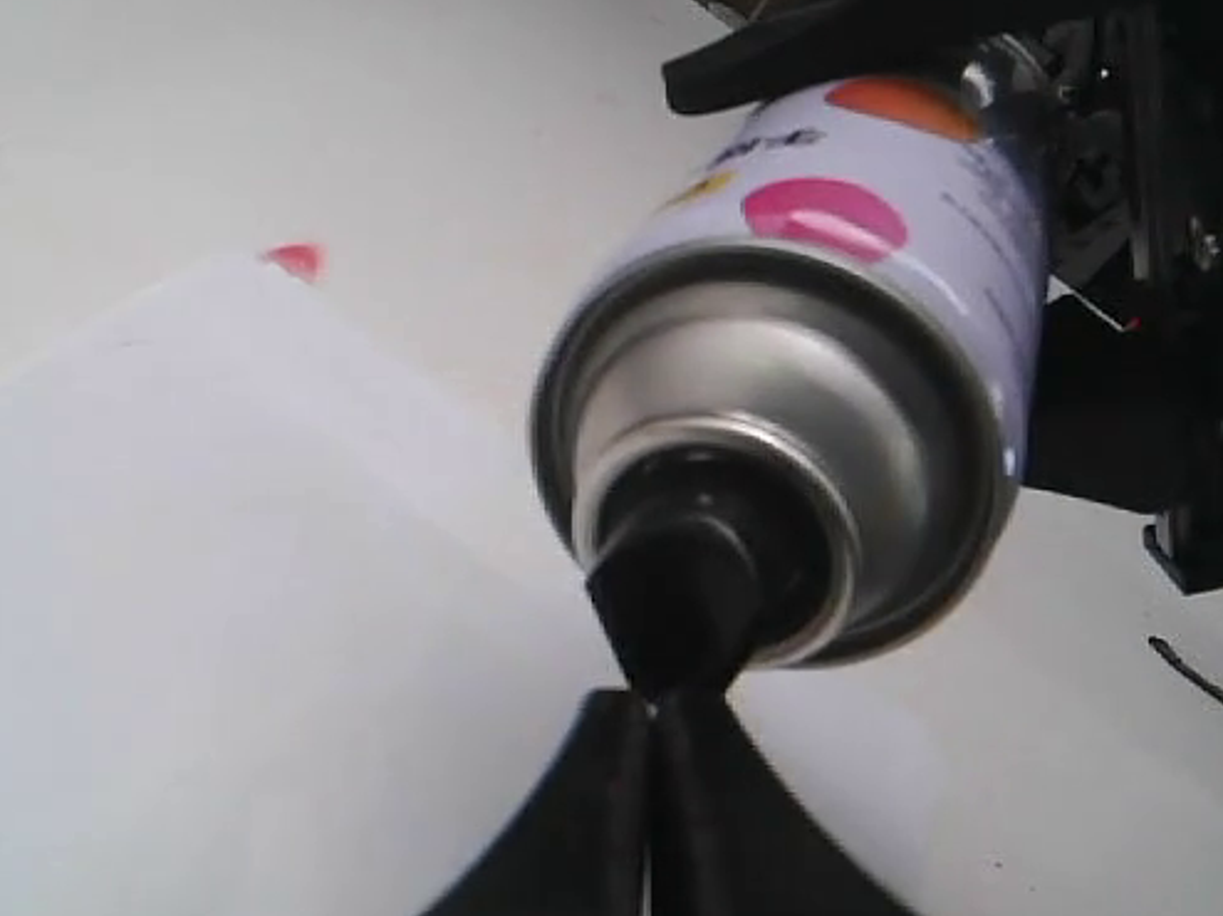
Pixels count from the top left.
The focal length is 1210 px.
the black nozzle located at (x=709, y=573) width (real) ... 27 millimetres
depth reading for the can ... 138 millimetres
